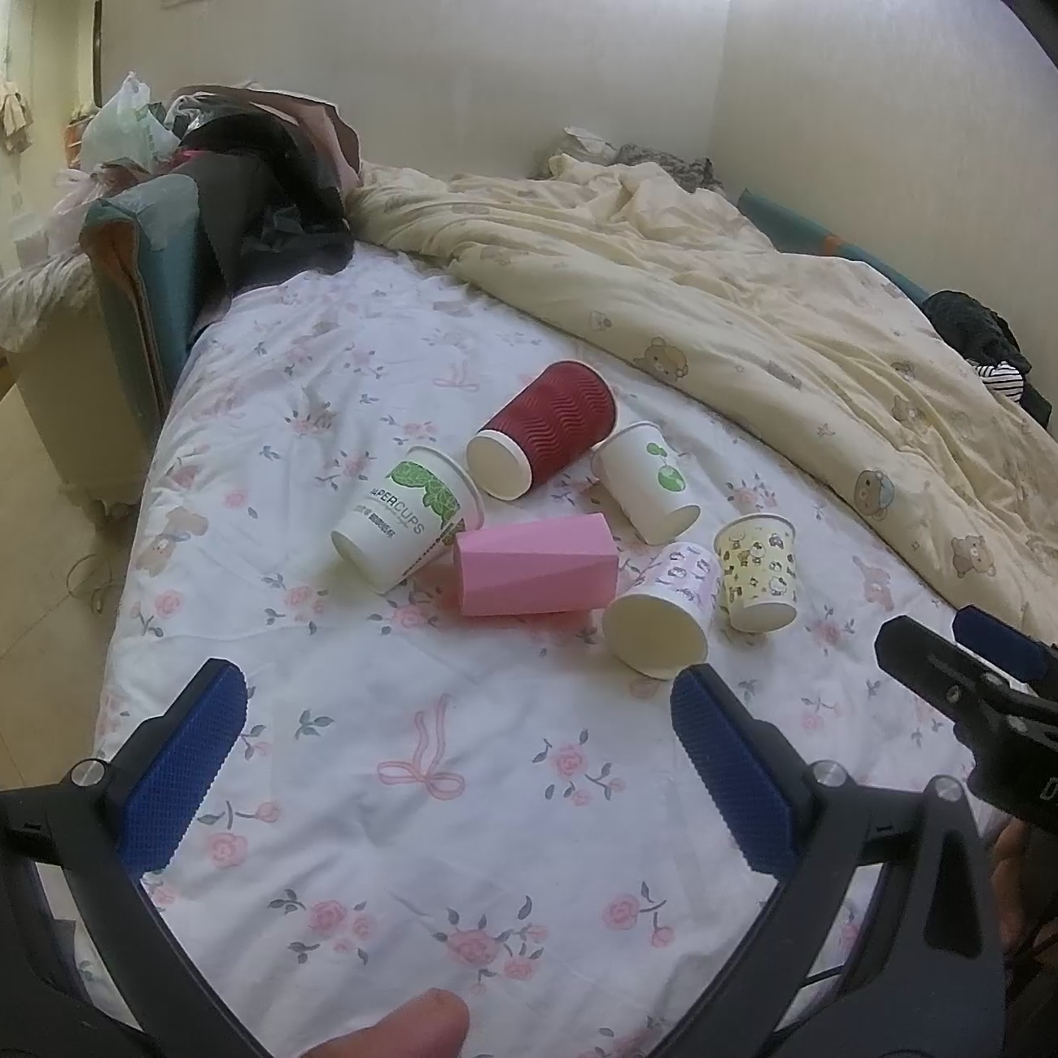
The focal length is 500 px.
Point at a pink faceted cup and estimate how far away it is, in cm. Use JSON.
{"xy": [536, 566], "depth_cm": 29.8}
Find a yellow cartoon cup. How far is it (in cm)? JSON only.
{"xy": [756, 572], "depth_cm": 30.9}
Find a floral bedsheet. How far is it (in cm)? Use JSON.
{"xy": [455, 783], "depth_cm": 24.2}
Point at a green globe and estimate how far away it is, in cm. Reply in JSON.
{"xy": [650, 479], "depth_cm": 36.3}
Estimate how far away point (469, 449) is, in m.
0.395
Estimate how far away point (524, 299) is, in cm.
63.8
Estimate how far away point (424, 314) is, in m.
0.610
